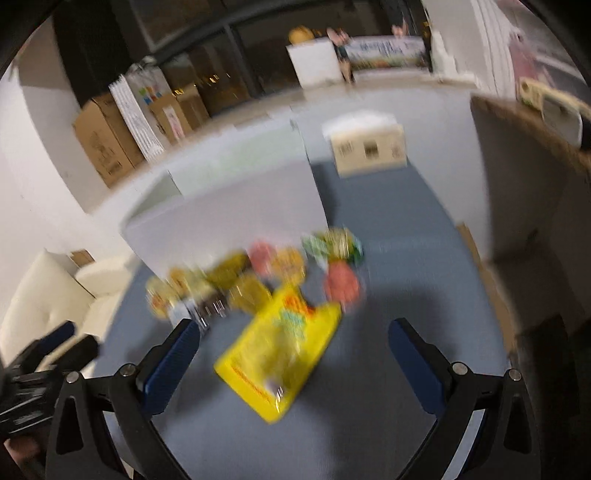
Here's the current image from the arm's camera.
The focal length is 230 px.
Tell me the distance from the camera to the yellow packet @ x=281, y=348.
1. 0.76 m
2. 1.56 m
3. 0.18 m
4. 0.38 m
3
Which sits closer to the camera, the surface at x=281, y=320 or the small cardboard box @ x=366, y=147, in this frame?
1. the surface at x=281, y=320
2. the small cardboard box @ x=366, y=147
1
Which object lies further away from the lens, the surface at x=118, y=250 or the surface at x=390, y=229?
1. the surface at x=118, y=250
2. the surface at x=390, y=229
1
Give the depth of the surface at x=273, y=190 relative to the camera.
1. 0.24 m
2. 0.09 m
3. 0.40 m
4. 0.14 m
1
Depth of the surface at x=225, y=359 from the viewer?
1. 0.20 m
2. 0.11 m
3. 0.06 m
1
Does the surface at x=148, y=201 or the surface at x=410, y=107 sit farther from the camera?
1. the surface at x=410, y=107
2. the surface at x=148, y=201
1
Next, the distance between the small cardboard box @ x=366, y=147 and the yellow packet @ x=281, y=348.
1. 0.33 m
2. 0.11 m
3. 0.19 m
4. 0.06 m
1
